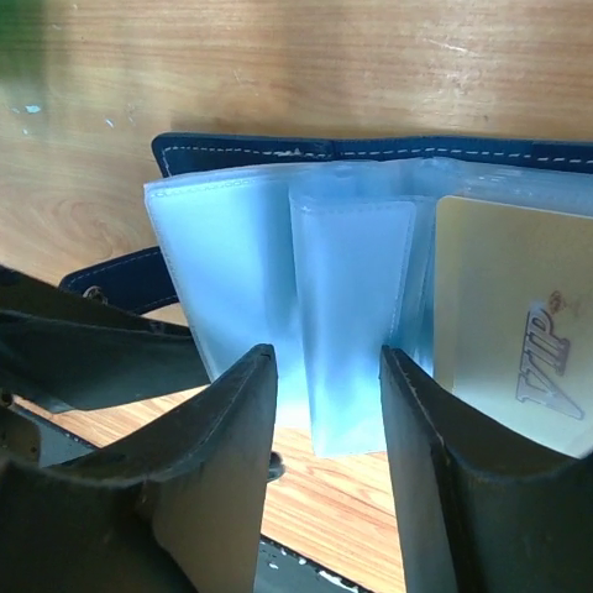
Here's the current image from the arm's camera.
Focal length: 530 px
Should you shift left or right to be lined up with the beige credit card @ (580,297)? right
